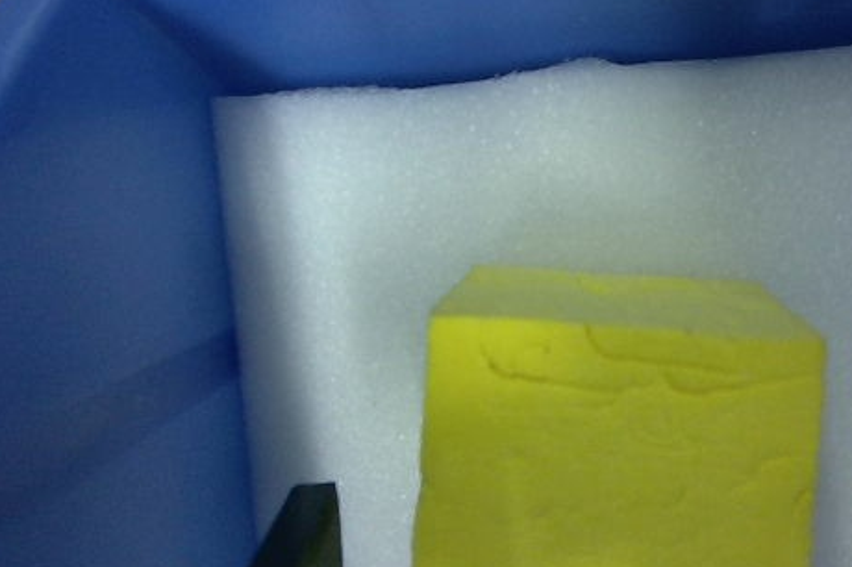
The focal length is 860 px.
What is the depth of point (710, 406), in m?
0.127
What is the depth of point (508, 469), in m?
0.130
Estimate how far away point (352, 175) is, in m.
0.192
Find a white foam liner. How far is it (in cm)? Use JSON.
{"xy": [636, 175], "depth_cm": 18.8}
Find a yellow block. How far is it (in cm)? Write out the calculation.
Position in the image: (613, 460)
Endpoints: (423, 448), (815, 474)
Span in pixels = sqrt((815 - 423)**2 + (474 - 448)**2) = 393 px
Physical span ~ 5.8 cm
Distance = focal length * physical span / span in pixels = 860 * 5.8 / 393 = 12.7 cm
